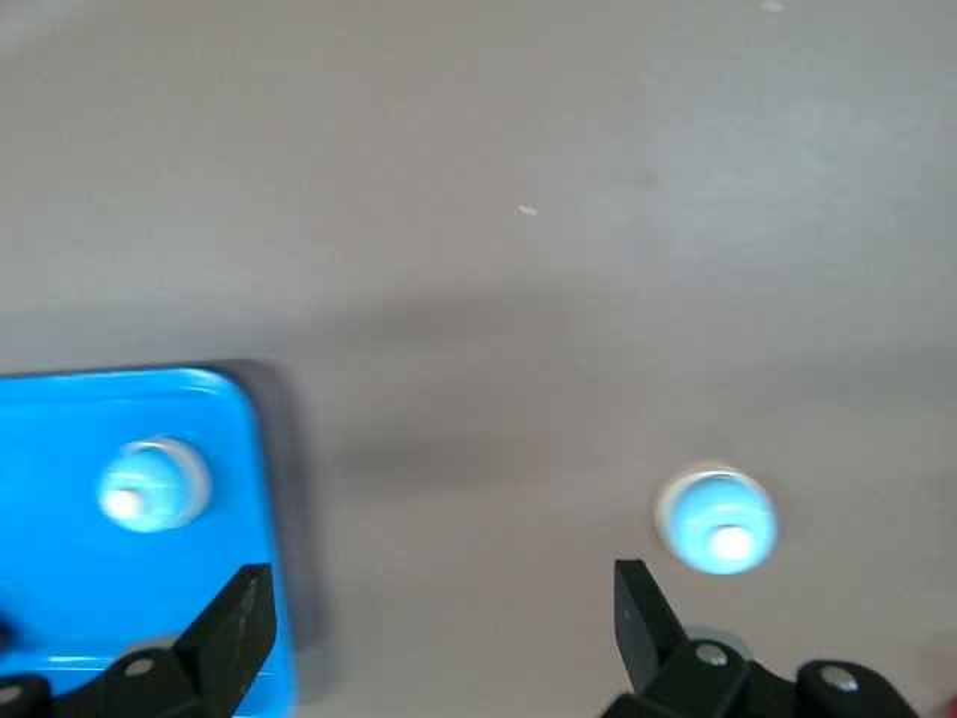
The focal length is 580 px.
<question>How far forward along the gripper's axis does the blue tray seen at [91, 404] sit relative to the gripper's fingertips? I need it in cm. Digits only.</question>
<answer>24.8</answer>
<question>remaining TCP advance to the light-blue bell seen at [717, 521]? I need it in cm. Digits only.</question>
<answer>15.8</answer>
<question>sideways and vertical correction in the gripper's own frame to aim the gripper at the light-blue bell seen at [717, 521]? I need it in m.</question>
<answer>right: 0.146, down: 0.050</answer>
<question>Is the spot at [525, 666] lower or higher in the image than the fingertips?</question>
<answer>lower</answer>
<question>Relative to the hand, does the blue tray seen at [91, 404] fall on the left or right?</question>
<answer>left</answer>
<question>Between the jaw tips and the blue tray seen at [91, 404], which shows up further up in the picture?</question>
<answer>the blue tray seen at [91, 404]</answer>
